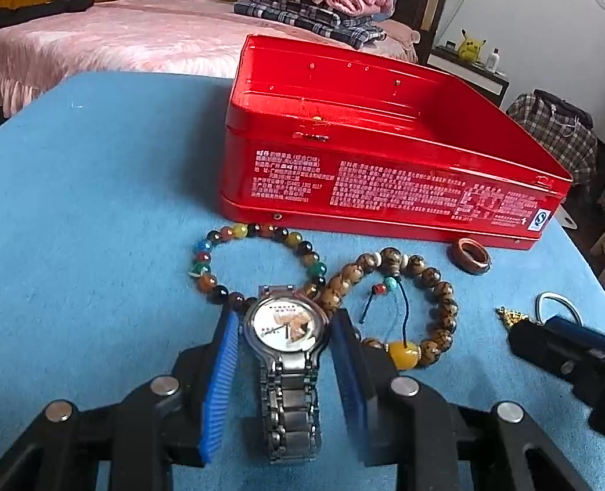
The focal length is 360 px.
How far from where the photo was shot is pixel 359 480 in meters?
0.109

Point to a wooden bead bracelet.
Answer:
(434, 281)

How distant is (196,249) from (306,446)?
0.374ft

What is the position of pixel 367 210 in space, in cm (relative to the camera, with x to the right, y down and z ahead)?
(3.7, -2.0, 20.2)

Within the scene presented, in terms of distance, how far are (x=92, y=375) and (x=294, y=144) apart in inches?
5.46

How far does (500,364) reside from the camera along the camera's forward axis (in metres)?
0.159

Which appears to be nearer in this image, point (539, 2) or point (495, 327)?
point (495, 327)

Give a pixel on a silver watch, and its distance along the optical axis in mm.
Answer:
(285, 334), 119 mm

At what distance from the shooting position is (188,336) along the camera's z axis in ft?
0.463

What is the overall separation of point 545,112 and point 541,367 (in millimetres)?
2120

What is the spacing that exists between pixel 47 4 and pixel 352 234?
6.040ft

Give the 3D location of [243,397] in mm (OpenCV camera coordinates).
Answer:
(-22, 58, 126)

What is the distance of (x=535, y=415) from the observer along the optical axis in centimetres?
13.7

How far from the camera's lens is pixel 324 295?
16.6cm

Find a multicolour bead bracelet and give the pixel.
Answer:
(219, 239)

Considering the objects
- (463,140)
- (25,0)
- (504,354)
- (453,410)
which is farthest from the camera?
(25,0)

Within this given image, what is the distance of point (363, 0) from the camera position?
3.586 ft

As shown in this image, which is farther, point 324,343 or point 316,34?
point 316,34

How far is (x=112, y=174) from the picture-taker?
0.694 ft

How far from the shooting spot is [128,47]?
0.597 metres
